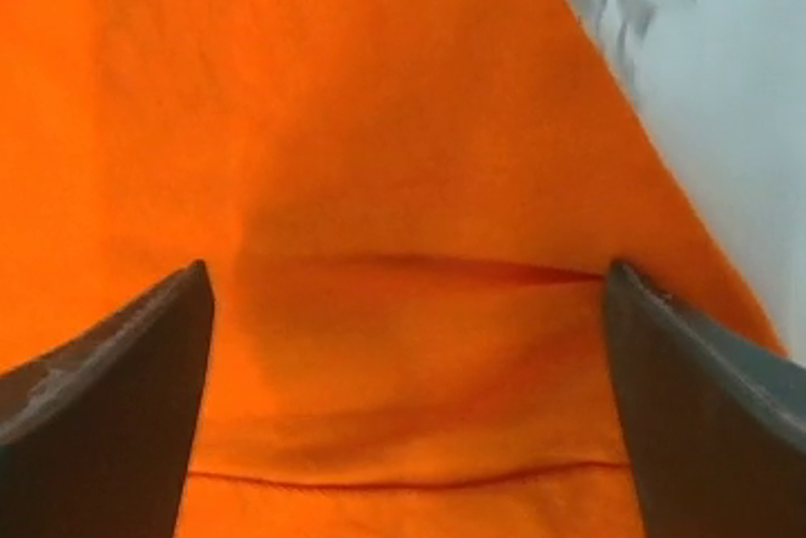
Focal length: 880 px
The lateral correction needed for the orange cloth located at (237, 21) is to the left.
For the fingertips to be even with the orange cloth, the arm must advance 3.8 cm.
